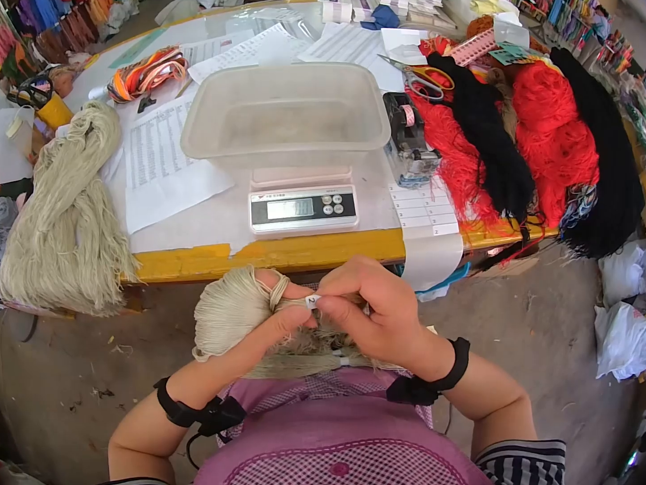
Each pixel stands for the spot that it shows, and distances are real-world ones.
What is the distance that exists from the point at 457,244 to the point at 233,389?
0.46 m

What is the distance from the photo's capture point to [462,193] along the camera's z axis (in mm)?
424

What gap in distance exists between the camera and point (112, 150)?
0.42 m

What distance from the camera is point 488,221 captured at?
406 millimetres

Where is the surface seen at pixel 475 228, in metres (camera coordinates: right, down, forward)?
(0.252, -0.020, 0.401)

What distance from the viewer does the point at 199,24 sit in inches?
25.27

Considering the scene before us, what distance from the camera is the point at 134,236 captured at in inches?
14.63

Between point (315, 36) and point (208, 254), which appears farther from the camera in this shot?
point (315, 36)

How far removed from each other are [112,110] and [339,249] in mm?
603

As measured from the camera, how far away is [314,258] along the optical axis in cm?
37.4

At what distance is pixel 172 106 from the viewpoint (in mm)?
467

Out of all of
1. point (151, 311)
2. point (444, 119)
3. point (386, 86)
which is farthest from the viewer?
point (151, 311)

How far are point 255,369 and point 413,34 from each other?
33.22 inches

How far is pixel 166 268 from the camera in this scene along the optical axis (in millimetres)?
360

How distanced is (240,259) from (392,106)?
33.1 centimetres

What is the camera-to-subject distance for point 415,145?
402 mm

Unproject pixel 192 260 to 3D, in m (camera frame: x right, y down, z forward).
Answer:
(-0.188, 0.027, 0.365)

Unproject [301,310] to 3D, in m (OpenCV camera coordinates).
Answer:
(-0.018, 0.058, 0.231)

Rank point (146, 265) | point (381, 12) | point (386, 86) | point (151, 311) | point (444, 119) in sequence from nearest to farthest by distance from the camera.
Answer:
point (146, 265) → point (444, 119) → point (386, 86) → point (381, 12) → point (151, 311)

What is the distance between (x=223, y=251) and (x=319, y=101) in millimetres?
295

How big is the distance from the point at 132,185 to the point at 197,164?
5.29 inches

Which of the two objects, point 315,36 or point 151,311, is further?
point 151,311

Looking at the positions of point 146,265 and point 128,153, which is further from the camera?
point 128,153
